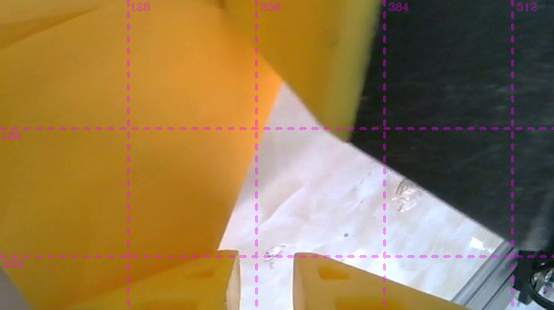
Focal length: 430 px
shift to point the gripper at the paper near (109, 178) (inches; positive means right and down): -1.2, -0.9
